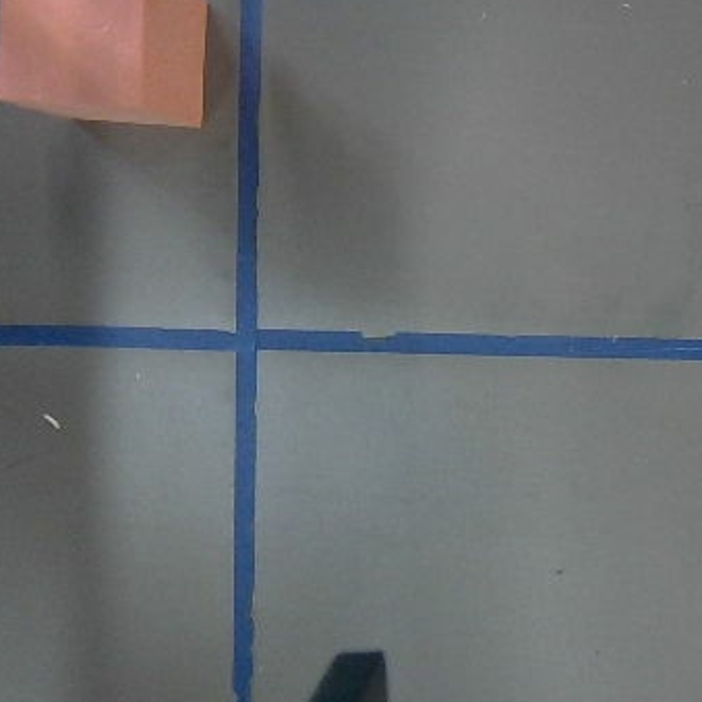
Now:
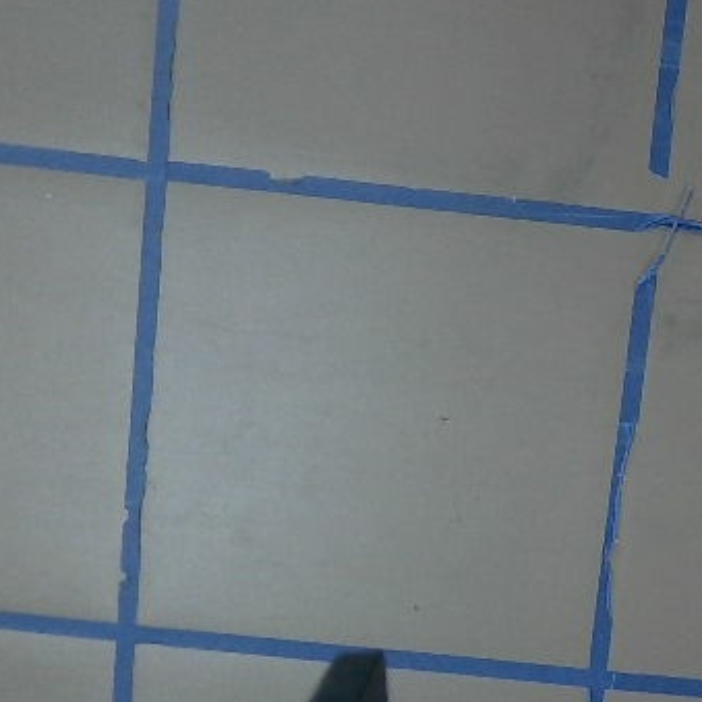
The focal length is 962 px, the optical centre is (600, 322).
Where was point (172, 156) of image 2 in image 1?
[262, 324]
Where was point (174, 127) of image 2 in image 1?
[262, 295]
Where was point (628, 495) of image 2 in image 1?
out of view
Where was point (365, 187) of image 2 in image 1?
[461, 339]
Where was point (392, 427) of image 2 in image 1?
[505, 585]
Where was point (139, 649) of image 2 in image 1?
out of view
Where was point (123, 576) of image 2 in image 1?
out of view
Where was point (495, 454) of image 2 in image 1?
[615, 605]
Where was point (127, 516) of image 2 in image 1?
[236, 701]
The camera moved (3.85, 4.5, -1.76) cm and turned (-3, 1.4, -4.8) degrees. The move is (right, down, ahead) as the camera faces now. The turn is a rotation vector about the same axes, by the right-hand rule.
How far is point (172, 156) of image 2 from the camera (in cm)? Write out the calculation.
Match in image 1: (262, 324)
Lens distortion: small
Without the rotation = (262, 324) rotated by (3, -1.4, 4.8) degrees = (238, 244)
Disparity in y = 244 - 156 = 88 px
Pixels from centre = 244 - 322 = -78 px
Depth = (focal length * move down - pixels from centre * move ahead) / disparity = (962 * 4.5 - (-78) * (-1.76)) / 88 = (4329 - 137.28) / 88 = 4191.72 / 88 = 47.6 cm
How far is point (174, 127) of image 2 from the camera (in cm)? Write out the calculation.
Match in image 1: (262, 295)
Lens distortion: small
Without the rotation = (262, 295) rotated by (3, -1.4, 4.8) degrees = (240, 214)
Disparity in y = 214 - 127 = 87 px
Pixels from centre = 214 - 322 = -108 px
Depth = (focal length * move down - pixels from centre * move ahead) / disparity = (962 * 4.5 - (-108) * (-1.76)) / 87 = (4329 - 190.08) / 87 = 4138.92 / 87 = 47.6 cm
